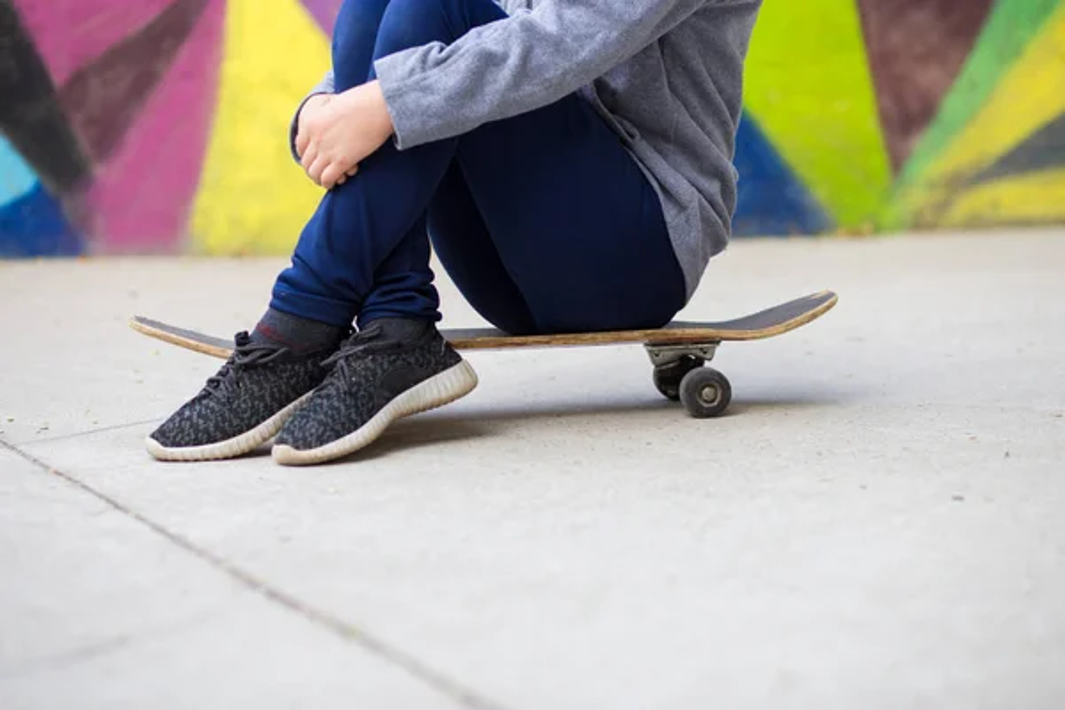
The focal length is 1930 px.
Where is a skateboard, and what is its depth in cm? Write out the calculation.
Location: (662, 345)
Opposite edges: (130, 323), (822, 313)
Size in pixels = sqrt((822 - 130)^2 + (323 - 313)^2) = 692 px
True size: about 79.8 cm
Distance = focal length * true size / size in pixels = 1930 * 79.8 / 692 = 222.6 cm
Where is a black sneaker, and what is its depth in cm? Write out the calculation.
Location: (373, 391)
Opposite edges: (274, 455), (448, 343)
Size in pixels = sqrt((448 - 274)^2 + (455 - 343)^2) = 207 px
True size: about 21.8 cm
Distance = focal length * true size / size in pixels = 1930 * 21.8 / 207 = 203.3 cm
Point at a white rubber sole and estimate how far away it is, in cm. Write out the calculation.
Location: (387, 416)
Opposite edges: (281, 464), (476, 373)
Size in pixels = sqrt((476 - 281)^2 + (464 - 373)^2) = 215 px
True size: about 23.2 cm
Distance = focal length * true size / size in pixels = 1930 * 23.2 / 215 = 208.3 cm
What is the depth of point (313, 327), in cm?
204.0
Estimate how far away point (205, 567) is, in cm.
168.7
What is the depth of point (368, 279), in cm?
204.2
